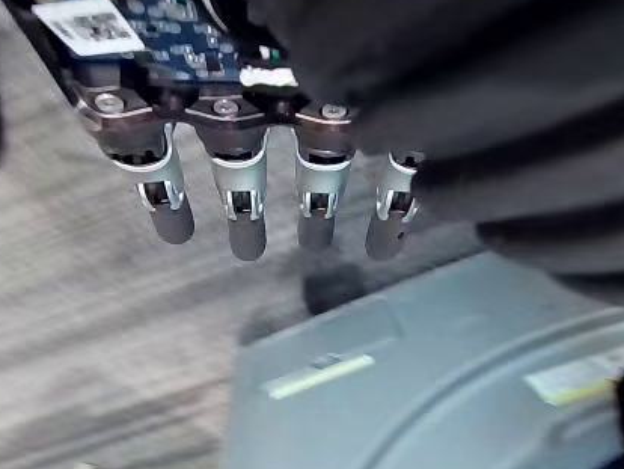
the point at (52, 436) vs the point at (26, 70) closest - the point at (26, 70)
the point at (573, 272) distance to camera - 8.0 centimetres
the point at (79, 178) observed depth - 56.4 centimetres
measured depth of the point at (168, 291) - 60.7 centimetres
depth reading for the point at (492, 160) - 7.3 centimetres
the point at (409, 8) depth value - 6.2 centimetres
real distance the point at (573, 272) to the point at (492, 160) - 2.7 centimetres
